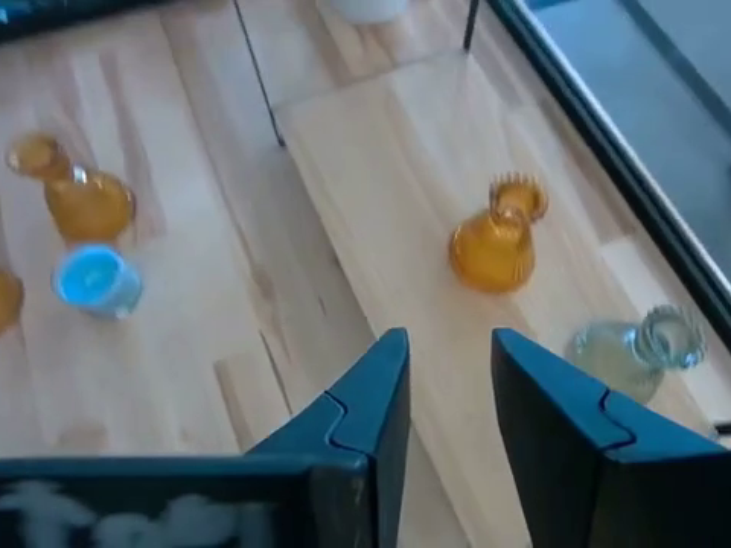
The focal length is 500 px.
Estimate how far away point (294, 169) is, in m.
0.483
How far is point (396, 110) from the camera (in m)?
0.465
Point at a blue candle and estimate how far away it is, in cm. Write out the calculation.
Location: (96, 280)
Edges: (87, 312), (112, 248)
Span in the image = sqrt((112 - 87)^2 + (312 - 248)^2) = 69 px
Actual span ≈ 5.3 cm
Depth = focal length * actual span / span in the image = 500 * 5.3 / 69 = 38.4 cm
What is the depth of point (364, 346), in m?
0.421
